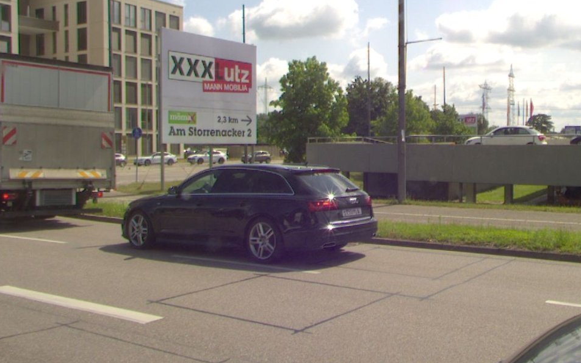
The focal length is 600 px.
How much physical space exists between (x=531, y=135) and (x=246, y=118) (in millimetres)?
13130

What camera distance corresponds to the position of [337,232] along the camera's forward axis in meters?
8.49

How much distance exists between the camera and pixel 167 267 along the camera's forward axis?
889 centimetres

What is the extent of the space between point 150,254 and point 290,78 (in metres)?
28.9

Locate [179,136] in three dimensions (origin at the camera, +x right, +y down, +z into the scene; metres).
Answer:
(-4.23, -1.69, 23.96)

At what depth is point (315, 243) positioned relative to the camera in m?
8.58

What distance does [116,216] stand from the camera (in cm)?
1608

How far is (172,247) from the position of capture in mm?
11055

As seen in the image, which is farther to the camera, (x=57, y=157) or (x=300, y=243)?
(x=57, y=157)

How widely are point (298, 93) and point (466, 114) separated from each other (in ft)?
116

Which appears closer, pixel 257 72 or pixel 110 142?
pixel 110 142

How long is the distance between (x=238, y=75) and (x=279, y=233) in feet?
59.7

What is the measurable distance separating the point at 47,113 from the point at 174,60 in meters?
9.66

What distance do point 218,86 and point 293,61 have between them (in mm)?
13663

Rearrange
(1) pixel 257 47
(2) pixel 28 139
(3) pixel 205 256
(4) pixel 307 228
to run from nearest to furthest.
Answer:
(4) pixel 307 228
(3) pixel 205 256
(2) pixel 28 139
(1) pixel 257 47

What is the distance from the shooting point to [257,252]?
9101 millimetres

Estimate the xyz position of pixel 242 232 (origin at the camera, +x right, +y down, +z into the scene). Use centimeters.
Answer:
(-69, 74, 924)

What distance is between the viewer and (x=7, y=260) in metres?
9.89

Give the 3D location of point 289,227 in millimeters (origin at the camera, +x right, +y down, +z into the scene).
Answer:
(11, 626, 8730)

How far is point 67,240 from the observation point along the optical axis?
12.2 metres

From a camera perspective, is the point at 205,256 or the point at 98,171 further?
the point at 98,171

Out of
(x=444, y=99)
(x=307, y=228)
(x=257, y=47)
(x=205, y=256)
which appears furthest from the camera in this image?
(x=444, y=99)

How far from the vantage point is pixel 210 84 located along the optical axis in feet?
82.1
